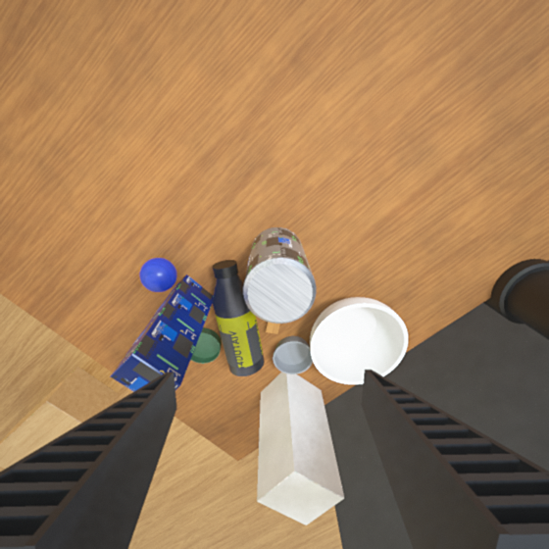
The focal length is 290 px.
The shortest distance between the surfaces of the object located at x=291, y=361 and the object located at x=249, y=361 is 0.013 meters.
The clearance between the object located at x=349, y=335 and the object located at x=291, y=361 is 0.006 meters.
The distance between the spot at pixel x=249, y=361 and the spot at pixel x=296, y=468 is 0.129 meters.
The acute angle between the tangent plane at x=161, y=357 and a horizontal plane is 90 degrees.
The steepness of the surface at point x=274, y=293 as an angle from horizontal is 0 degrees.
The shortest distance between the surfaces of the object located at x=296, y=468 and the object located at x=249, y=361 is 0.045 meters.
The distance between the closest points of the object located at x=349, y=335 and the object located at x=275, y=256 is 0.057 meters.
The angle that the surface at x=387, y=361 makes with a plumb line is 8 degrees.
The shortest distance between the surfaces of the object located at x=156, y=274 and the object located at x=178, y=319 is 0.004 meters.
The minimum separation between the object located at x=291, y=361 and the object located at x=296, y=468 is 0.005 meters.
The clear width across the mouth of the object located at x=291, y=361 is 0.053 meters.
